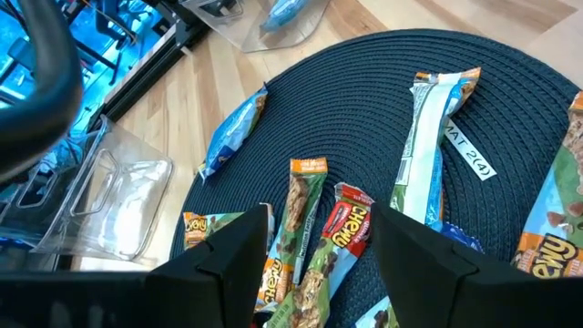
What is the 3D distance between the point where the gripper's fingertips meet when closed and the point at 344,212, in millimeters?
104

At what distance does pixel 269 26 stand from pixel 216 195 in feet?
0.77

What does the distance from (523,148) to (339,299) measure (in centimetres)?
15.3

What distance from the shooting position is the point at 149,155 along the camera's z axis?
393 mm

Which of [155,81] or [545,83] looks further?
[155,81]

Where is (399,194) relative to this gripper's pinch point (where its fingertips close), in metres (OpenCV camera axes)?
(0.058, -0.002, 0.080)

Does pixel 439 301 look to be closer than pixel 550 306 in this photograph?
No

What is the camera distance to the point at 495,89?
20.6cm

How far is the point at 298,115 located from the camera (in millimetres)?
313

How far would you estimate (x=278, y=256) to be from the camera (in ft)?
0.73

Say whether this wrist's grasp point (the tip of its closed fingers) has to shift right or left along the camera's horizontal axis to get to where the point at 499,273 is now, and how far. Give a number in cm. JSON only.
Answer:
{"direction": "right", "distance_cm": 3.1}

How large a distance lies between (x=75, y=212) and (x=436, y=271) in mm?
371

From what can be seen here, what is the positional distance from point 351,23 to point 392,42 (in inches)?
2.83

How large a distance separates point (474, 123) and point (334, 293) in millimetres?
154

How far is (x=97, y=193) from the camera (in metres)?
0.34

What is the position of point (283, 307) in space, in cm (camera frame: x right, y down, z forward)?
(-0.7, 9.6, 20.2)

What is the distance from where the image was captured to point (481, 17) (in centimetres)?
23.8

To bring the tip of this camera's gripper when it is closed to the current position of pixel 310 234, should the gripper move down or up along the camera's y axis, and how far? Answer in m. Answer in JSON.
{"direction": "down", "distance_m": 0.033}

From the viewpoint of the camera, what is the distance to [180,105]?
1.627 ft

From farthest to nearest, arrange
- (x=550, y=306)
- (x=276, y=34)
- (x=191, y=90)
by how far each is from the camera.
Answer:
(x=191, y=90)
(x=276, y=34)
(x=550, y=306)

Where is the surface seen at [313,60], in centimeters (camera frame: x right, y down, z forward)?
(2.3, -12.2, 33.7)

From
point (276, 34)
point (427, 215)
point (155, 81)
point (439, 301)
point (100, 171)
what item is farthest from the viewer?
point (155, 81)

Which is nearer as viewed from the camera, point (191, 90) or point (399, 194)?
point (399, 194)

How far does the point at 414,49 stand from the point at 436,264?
247 millimetres

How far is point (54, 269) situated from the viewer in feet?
1.55

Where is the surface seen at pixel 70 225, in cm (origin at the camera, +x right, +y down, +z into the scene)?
(-24.1, 6.3, 31.5)

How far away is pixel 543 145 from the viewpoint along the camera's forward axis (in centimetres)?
17.4
